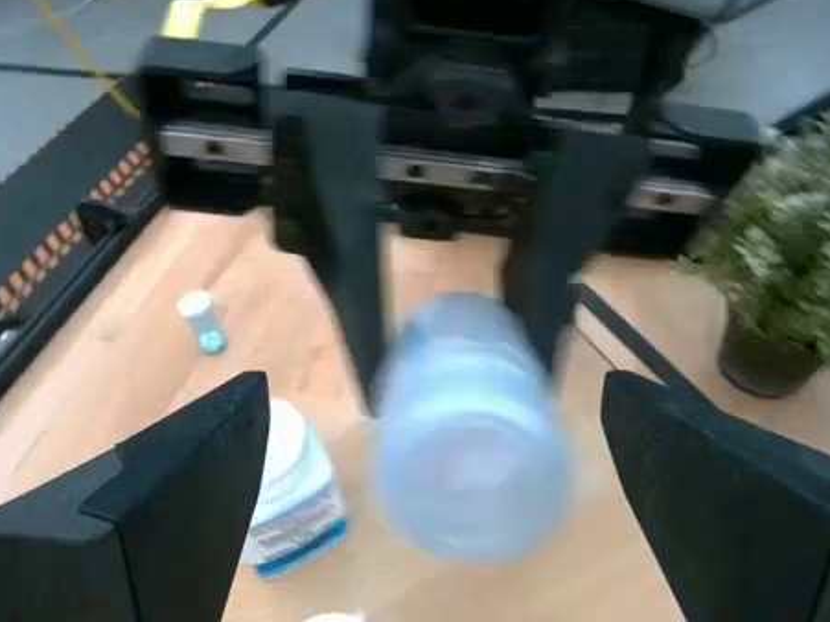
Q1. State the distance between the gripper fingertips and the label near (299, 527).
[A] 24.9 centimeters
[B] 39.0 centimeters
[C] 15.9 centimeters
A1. [C] 15.9 centimeters

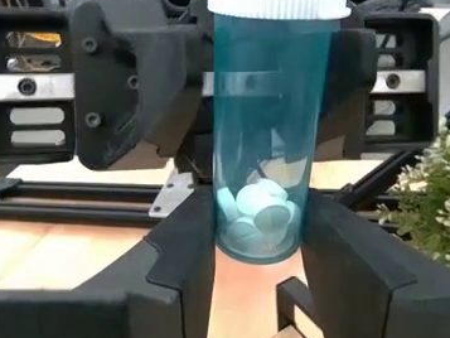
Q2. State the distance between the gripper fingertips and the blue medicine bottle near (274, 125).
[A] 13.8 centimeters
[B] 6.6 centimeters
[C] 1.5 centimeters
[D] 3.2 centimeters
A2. [D] 3.2 centimeters

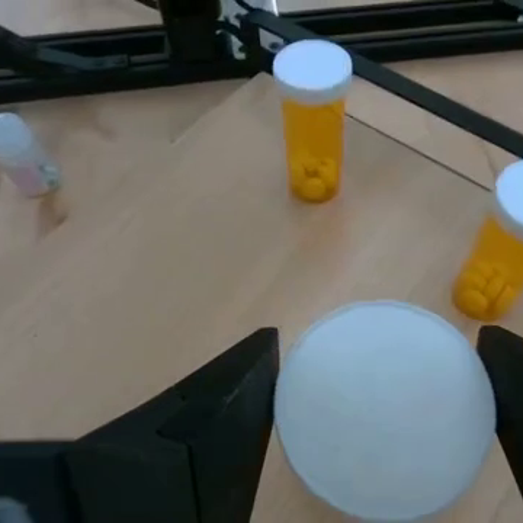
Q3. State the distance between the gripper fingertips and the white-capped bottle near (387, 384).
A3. 1.8 centimeters

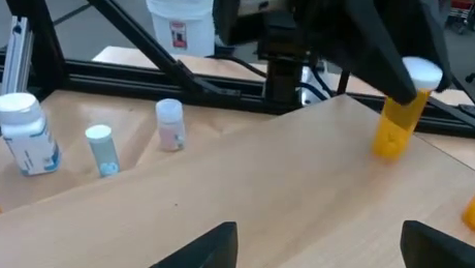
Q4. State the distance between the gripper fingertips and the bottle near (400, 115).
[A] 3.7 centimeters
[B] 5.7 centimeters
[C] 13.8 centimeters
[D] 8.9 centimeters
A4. [C] 13.8 centimeters

